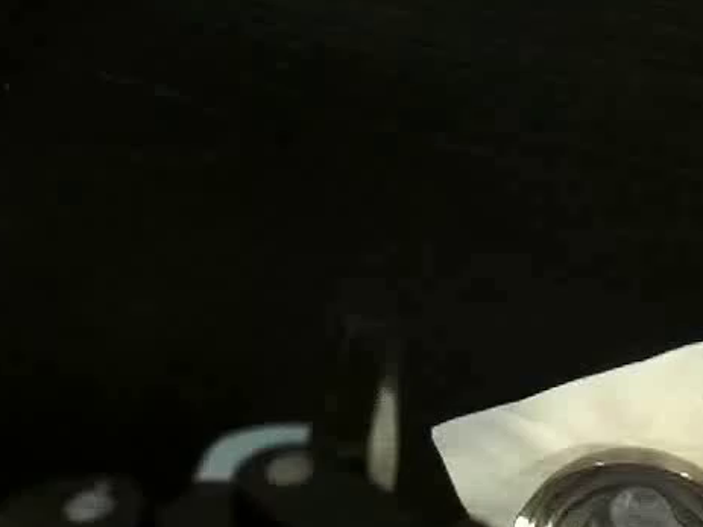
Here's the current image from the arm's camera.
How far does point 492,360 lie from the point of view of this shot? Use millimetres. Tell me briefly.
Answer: The camera sees point 492,360 at a depth of 564 mm.
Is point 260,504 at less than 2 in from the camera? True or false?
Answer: False.
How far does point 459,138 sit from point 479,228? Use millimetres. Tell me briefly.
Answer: The distance separating point 479,228 and point 459,138 is roughly 45 mm.
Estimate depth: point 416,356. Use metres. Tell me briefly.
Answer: In this image, the depth of point 416,356 is roughly 0.576 m.
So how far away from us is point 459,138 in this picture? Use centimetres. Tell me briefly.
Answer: The estimated depth of point 459,138 from the camera is 53.6 cm.
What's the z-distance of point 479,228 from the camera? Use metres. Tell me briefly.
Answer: From the lens, point 479,228 is about 0.546 m away.
